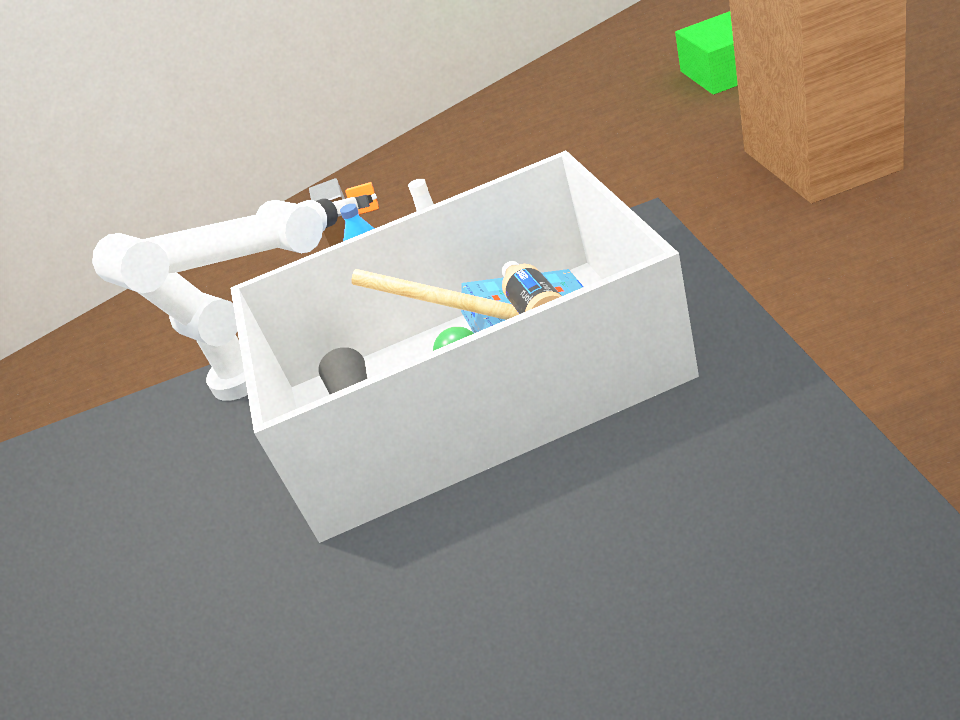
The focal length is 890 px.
### Looking at this photo, what's the depth of the surface at (509, 466), in metres?
Approx. 1.28 m.

### What depth does the camera see the hammer @ (433, 294) at, in metres?
Approx. 1.36 m.

### Depth estimate for the surface at (303, 352), please. Use metres.
Approx. 1.54 m.

### closer to camera: the surface at (122, 324) or the surface at (517, 250)?
The surface at (517, 250).

### I need to know if the surface at (596, 411) is closer than 0.83 m to the camera.
No.

### How far does the hammer @ (433, 294) sit from the surface at (122, 324), in metres?
Approx. 3.01 m.

### Straight-line distance, the surface at (653, 275) to the surface at (517, 250), in metres?
Approx. 0.41 m.

